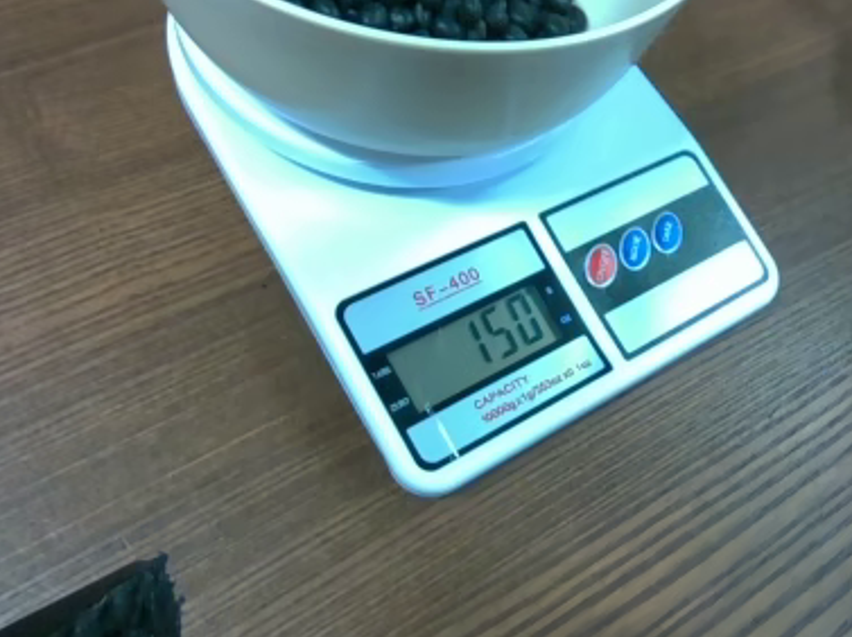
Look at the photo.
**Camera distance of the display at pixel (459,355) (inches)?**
I'd estimate 8.6 in.

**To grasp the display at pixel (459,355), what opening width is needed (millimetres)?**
Something like 20 mm.

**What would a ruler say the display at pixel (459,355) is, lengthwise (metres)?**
About 0.050 m, I think.

